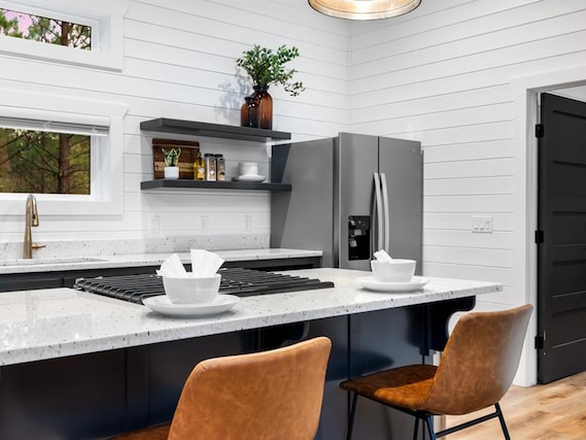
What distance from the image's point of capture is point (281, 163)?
4.89 m

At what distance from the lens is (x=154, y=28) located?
14.2 feet

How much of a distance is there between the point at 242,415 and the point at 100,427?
0.52 meters

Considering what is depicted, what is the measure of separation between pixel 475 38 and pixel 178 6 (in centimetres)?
217

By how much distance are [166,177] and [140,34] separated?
3.27 ft

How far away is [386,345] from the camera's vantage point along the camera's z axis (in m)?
2.38

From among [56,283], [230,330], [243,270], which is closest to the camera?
[230,330]

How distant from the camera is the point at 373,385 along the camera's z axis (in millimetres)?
2046

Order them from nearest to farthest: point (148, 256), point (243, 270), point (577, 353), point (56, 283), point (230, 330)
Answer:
point (230, 330) < point (243, 270) < point (56, 283) < point (148, 256) < point (577, 353)

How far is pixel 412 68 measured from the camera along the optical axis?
503 cm

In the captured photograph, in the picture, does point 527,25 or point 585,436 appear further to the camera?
point 527,25

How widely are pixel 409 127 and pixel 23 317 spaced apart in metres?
3.98

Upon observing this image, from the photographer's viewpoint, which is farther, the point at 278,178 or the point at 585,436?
the point at 278,178

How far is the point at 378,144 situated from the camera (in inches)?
179

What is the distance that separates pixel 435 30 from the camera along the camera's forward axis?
15.9 ft

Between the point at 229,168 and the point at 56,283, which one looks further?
the point at 229,168

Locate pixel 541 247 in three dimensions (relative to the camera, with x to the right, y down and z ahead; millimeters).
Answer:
(1713, 192, 4331)

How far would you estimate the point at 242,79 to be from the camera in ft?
15.9

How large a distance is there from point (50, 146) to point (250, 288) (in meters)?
2.56

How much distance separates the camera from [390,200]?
4668 mm

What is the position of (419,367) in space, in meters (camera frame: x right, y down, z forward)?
(0.46, 0.54, 2.29)

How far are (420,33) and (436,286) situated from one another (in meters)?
3.26

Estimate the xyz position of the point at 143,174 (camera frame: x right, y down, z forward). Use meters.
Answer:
(-1.03, -0.31, 4.28)
